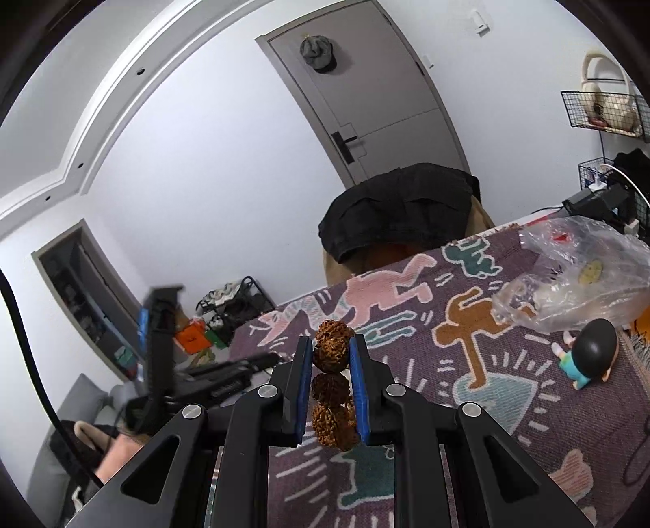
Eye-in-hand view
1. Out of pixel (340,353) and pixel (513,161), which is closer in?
pixel (340,353)
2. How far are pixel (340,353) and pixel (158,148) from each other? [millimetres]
approx. 2277 millimeters
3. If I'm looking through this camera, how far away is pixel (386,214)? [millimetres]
approx. 697 millimeters
